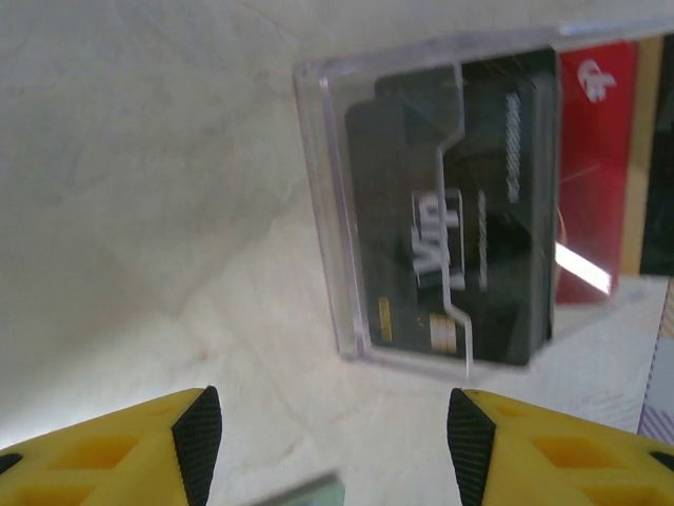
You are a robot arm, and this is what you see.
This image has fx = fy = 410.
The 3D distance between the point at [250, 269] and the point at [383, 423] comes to 10.0 centimeters.
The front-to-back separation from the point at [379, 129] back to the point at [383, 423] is 5.2 centimeters.
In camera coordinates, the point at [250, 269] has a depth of 12.9 centimeters.
